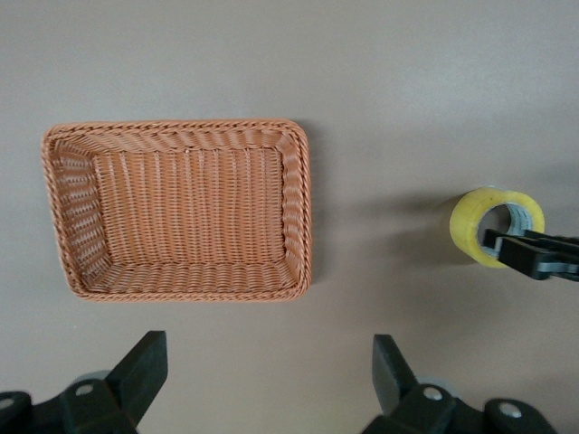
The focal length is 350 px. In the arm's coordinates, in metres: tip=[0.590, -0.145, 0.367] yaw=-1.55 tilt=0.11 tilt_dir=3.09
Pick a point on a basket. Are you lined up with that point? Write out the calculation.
Basket: at (303, 218)
Where the gripper would land: (287, 216)
Error right in the picture ≈ 0.022 m
Error up in the picture ≈ 0.006 m
Picture right, in the arm's axes = (cos(yaw), sin(yaw)) = (cos(-1.55), sin(-1.55)) = (0.021, -1.000)
Picture up, in the arm's axes = (-sin(yaw), cos(yaw)) = (1.000, 0.021)
Move = error right × picture right + error up × picture up = 0.022 × (0.021, -1.000) + 0.006 × (1.000, 0.021) = (0.006, -0.022) m
Goal = tip + move = (0.590, -0.145) + (0.006, -0.022) = (0.596, -0.167) m
Length of the move = √(0.006² + (-0.022)²) = 0.023 m
Lined up (within 0.02 m)? 0.023 ≥ 0.02, so no
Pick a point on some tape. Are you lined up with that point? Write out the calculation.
Tape: at (470, 221)
Where the gripper would land: (287, 216)
Error right in the picture ≈ 0.251 m
Error up in the picture ≈ -0.005 m
Picture right, in the arm's axes = (cos(yaw), sin(yaw)) = (cos(-1.55), sin(-1.55)) = (0.021, -1.000)
Picture up, in the arm's axes = (-sin(yaw), cos(yaw)) = (1.000, 0.021)
Move = error right × picture right + error up × picture up = 0.251 × (0.021, -1.000) + (-0.005) × (1.000, 0.021) = (0.000, -0.251) m
Goal = tip + move = (0.590, -0.145) + (0.000, -0.251) = (0.590, -0.396) m
Length of the move = √(0.000² + (-0.251)²) = 0.251 m
Lined up (within 0.02 m)? 0.251 ≥ 0.02, so no
